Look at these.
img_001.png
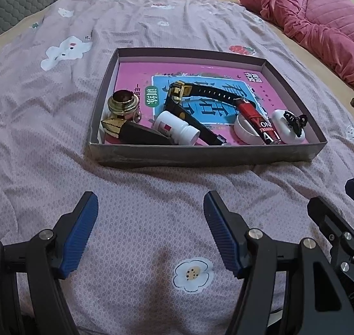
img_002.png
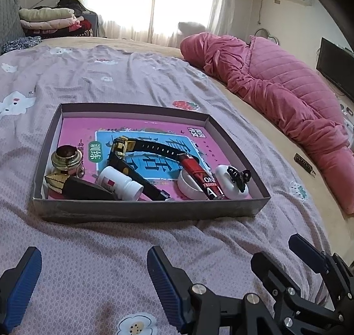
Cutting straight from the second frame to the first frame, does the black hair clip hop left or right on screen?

right

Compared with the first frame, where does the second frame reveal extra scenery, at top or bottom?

top

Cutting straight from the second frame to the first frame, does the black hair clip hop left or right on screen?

right

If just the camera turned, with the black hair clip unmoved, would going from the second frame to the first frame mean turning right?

no

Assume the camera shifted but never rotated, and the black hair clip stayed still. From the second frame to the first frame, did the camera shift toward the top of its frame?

no

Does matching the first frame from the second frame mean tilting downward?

yes

